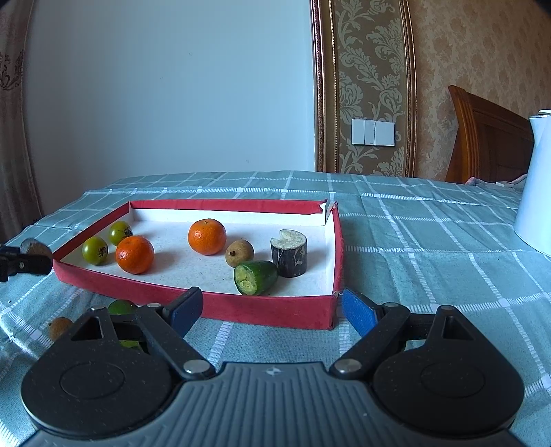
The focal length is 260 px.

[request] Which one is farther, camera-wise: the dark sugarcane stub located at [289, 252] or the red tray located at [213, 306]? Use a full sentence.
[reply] Checking the dark sugarcane stub located at [289, 252] against the red tray located at [213, 306], the farther from the camera turns out to be the dark sugarcane stub.
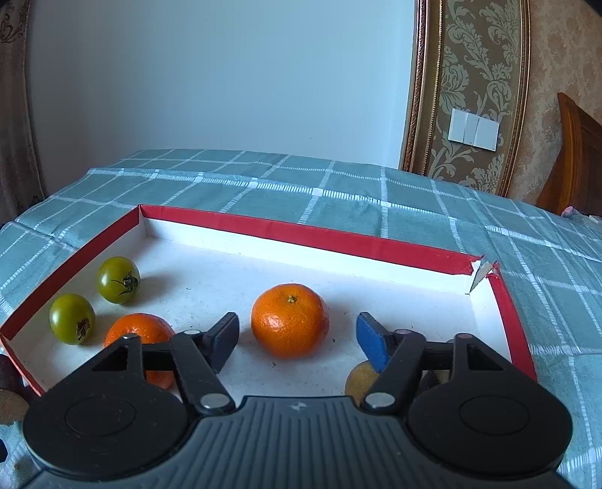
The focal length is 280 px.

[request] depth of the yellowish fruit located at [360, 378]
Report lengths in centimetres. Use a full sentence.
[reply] The yellowish fruit located at [360, 378] lies at roughly 12.5 centimetres from the camera.
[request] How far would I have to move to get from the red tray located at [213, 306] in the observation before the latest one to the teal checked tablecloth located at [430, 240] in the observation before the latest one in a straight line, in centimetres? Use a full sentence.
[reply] distance from the red tray located at [213, 306] in the observation before the latest one to the teal checked tablecloth located at [430, 240] in the observation before the latest one is roughly 28.4 centimetres
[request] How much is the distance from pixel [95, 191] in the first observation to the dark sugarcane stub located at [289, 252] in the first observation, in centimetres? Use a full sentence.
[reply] The distance of pixel [95, 191] in the first observation from the dark sugarcane stub located at [289, 252] in the first observation is about 61.8 centimetres.
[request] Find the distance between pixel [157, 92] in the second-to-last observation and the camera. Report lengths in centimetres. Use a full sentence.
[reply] The estimated depth of pixel [157, 92] in the second-to-last observation from the camera is 76.1 centimetres.
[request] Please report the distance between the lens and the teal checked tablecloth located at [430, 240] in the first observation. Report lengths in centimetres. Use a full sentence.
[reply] From the lens, the teal checked tablecloth located at [430, 240] in the first observation is about 30.0 centimetres away.
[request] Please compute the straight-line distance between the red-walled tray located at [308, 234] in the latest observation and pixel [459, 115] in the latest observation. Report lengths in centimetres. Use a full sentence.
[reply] The direct distance between the red-walled tray located at [308, 234] in the latest observation and pixel [459, 115] in the latest observation works out to 65.4 centimetres.
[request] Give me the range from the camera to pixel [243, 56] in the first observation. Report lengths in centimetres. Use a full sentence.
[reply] By my estimate, pixel [243, 56] in the first observation is 73.9 centimetres from the camera.
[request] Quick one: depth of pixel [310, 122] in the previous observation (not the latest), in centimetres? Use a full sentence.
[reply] From where the picture was taken, pixel [310, 122] in the previous observation (not the latest) is about 86.4 centimetres away.
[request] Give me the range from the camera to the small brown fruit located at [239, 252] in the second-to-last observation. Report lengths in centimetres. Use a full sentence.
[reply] The distance between the lens and the small brown fruit located at [239, 252] in the second-to-last observation is 25.2 centimetres.
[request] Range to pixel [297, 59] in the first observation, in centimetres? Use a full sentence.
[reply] Pixel [297, 59] in the first observation lies at roughly 75.8 centimetres from the camera.
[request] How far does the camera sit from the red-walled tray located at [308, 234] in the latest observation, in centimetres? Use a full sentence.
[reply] The camera depth at the red-walled tray located at [308, 234] in the latest observation is 21.8 centimetres.
